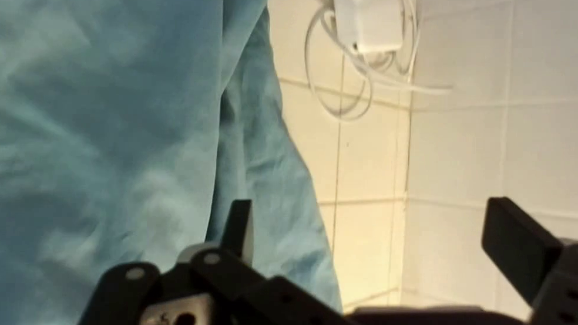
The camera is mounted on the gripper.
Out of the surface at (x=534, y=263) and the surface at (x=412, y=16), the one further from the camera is the surface at (x=412, y=16).
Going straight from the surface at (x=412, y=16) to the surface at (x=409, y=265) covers 30.5 centimetres.
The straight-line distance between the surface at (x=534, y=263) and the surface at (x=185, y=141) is 18.3 centimetres.
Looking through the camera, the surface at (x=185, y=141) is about 24.7 centimetres away.
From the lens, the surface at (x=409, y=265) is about 53.5 centimetres away.
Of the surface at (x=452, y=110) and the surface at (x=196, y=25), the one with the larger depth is the surface at (x=452, y=110).
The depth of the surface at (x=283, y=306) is 8.9 centimetres.
